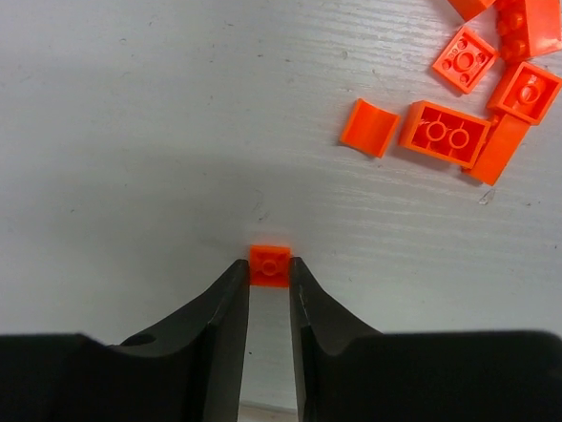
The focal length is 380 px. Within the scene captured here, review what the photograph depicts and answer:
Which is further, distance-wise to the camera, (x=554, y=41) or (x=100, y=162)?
(x=100, y=162)

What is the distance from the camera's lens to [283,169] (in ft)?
0.475

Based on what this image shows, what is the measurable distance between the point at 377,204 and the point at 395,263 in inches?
1.00

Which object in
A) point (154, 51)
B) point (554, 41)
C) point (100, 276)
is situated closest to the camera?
point (554, 41)

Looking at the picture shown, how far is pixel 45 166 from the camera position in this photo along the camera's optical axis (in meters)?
0.152

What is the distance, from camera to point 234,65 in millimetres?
138

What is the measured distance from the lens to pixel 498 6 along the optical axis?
4.85 inches

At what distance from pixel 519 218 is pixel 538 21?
67 mm

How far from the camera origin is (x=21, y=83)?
0.145 metres

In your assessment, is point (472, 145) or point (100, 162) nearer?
point (472, 145)

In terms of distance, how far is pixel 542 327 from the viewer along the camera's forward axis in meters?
0.150

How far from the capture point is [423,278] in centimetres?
15.0

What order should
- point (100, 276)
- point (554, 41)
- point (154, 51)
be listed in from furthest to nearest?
point (100, 276) > point (154, 51) > point (554, 41)

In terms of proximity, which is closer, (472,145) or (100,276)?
(472,145)

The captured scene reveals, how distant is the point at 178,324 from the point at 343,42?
4.25 inches

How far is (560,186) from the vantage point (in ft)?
0.452

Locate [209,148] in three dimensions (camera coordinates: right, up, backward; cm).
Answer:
(-2.7, 2.4, -14.5)

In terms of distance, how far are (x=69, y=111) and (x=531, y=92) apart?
0.168 meters

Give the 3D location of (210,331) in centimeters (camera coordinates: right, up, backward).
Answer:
(-1.5, -2.5, -7.8)

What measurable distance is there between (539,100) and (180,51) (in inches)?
4.98

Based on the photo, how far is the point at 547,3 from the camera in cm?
11.2

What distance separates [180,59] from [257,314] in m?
0.105

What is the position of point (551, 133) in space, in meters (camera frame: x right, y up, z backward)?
(0.097, 0.028, -0.134)
